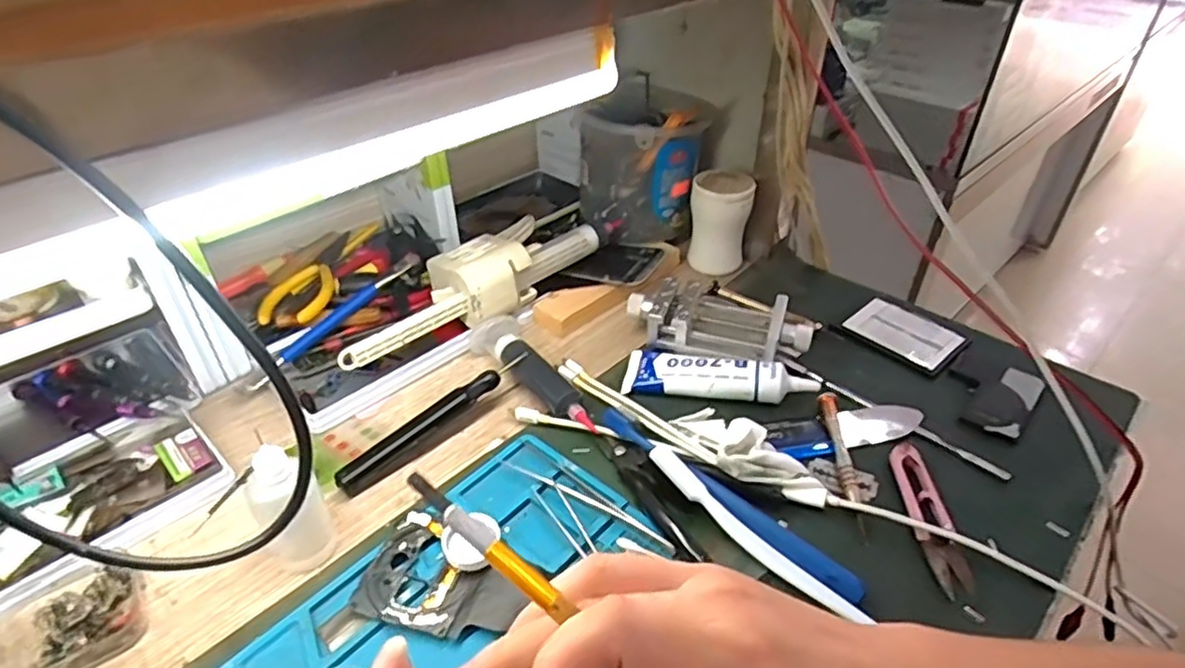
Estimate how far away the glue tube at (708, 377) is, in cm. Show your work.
Edge pixels: (626, 370), (820, 384)
True size across the view ≈ 14.2 cm
Apparent size = √((820 - 626)² + (384 - 370)²) = 195 px
Focal length ≈ 670 px
Depth = focal length · true size / apparent size = 670 · 14.2 / 195 = 48.8 cm
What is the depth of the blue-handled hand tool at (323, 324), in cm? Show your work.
Edge pixels: (247, 388), (415, 256)
True size across the view ≈ 16.5 cm
Apparent size = √((415 - 247)² + (388 - 256)²) = 214 px
Depth = focal length · true size / apparent size = 670 · 16.5 / 214 = 51.7 cm
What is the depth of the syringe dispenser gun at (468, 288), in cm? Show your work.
Edge pixels: (342, 350), (598, 248)
True size across the view ≈ 22.3 cm
Apparent size = √((598 - 342)² + (350 - 248)²) = 276 px
Depth = focal length · true size / apparent size = 670 · 22.3 / 276 = 54.1 cm
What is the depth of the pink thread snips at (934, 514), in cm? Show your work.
Edge pixels: (900, 442), (957, 599)
True size across the view ≈ 10.0 cm
Apparent size = √((957 - 900)² + (599 - 442)²) = 167 px
Depth = focal length · true size / apparent size = 670 · 10.0 / 167 = 40.1 cm
